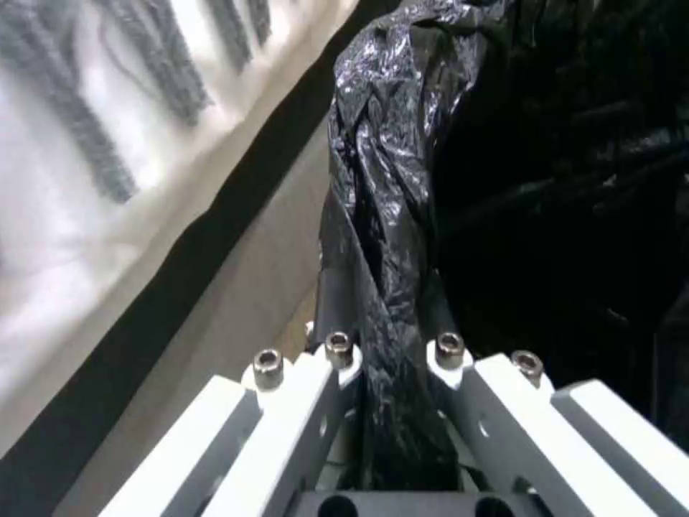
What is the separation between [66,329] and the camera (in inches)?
8.20

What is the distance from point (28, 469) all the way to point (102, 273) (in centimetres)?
11.2

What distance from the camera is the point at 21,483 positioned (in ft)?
0.75

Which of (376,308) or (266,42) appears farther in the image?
(266,42)

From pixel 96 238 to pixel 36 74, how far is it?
7.2 centimetres

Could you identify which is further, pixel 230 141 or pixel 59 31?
pixel 230 141

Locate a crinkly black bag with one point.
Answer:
(402, 216)

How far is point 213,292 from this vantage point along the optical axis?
0.36m

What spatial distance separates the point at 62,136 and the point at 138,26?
0.246 ft

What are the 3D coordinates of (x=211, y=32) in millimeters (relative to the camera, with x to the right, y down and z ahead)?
(-105, -133, 271)

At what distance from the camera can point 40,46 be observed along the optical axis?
0.624 feet

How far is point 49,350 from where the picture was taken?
202mm

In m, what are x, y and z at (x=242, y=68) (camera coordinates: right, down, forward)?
(-0.089, -0.123, 0.297)

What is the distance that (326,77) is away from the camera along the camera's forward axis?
0.51 meters

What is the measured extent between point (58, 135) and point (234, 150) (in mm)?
141

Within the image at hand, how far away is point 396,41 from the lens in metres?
0.12

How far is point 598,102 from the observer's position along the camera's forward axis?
0.16 metres
